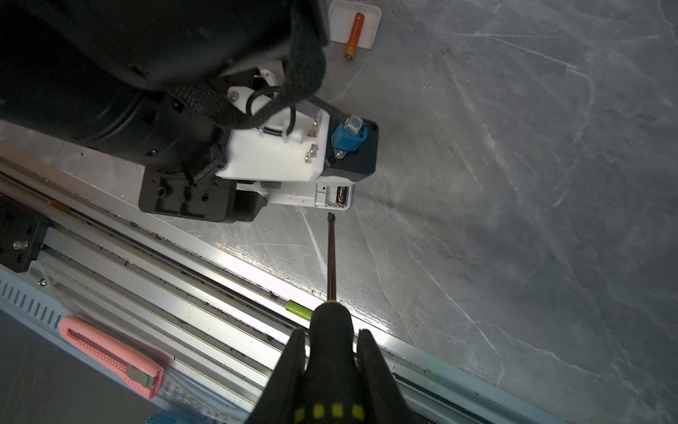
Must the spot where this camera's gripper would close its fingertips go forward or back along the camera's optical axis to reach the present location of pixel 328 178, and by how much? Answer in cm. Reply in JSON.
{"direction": "forward", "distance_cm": 5.9}

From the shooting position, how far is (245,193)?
0.170 meters

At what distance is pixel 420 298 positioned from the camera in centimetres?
23.8

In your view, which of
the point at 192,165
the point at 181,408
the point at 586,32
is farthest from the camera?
the point at 181,408

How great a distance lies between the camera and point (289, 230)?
25.9 centimetres

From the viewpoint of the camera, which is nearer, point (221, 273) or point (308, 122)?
point (308, 122)

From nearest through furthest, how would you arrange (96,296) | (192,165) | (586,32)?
(192,165) → (586,32) → (96,296)

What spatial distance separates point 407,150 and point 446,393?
9.02 inches

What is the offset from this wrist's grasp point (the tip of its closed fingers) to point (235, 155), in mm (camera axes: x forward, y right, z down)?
(45, -55, -78)

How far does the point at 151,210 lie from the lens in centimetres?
15.1

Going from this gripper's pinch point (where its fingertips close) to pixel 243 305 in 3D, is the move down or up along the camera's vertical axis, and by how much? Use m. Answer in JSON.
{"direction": "down", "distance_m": 0.058}

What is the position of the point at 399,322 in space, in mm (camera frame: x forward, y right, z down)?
(240, 69, 110)

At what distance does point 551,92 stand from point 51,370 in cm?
62.8

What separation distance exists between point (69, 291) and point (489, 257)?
48.2 cm

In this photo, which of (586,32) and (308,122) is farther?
(586,32)

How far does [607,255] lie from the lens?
219 millimetres

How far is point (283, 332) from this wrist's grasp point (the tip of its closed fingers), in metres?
0.190

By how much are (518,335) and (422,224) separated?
130mm

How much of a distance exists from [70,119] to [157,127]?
0.027 meters

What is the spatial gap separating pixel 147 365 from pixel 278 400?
29.2 cm

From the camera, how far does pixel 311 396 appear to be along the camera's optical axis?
0.064m

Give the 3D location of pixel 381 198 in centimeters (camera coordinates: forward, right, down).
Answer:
(24.8, 5.2, -0.7)

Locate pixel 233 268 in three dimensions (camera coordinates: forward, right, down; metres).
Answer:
(0.271, -0.111, 0.067)

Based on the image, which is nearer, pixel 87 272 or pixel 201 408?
pixel 201 408

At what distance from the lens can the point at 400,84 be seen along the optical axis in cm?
25.0

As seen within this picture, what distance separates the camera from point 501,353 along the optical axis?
0.226 metres

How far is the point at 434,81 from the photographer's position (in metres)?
0.246
